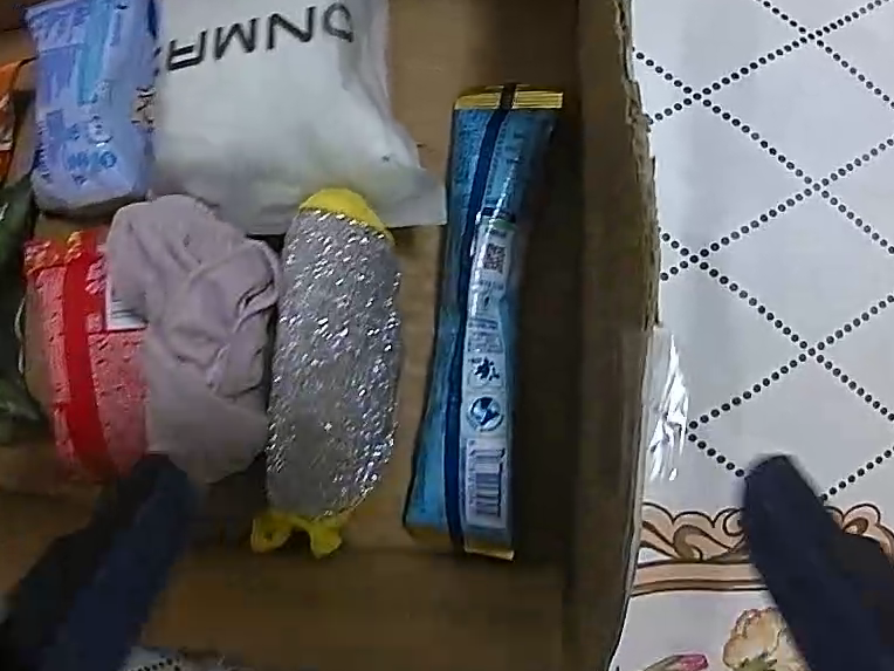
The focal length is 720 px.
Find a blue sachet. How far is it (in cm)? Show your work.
Position in the image: (487, 310)
Edges: (457, 544), (513, 86)
Apparent size = sqrt((513 - 457)^2 + (544 - 86)^2) = 461 px
Real size ≈ 17.0 cm
Depth = focal length * real size / apparent size = 720 * 17.0 / 461 = 26.6 cm
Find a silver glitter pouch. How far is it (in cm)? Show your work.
Position in the image: (335, 369)
Edges: (271, 367), (398, 381)
Apparent size = sqrt((398 - 271)^2 + (381 - 367)^2) = 128 px
Real size ≈ 4.3 cm
Depth = focal length * real size / apparent size = 720 * 4.3 / 128 = 24.2 cm
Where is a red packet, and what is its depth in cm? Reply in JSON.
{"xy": [83, 357], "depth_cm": 24.9}
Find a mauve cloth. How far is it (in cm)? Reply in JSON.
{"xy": [200, 322], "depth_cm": 22.7}
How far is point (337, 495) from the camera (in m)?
0.239
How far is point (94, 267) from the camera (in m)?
0.257
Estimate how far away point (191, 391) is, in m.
0.223
